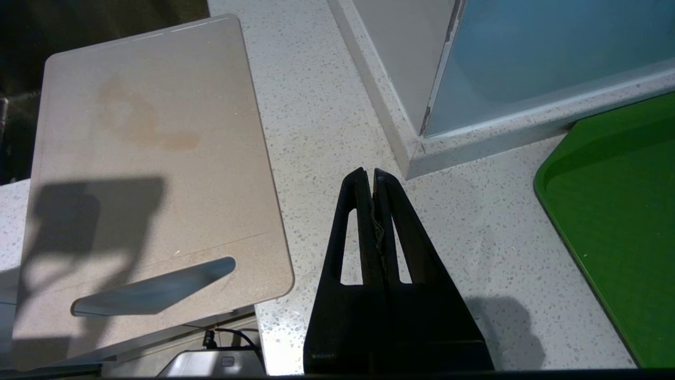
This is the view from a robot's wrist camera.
Please work out how wide the cutting board is. (Unit: cm) Just the number.
27.4
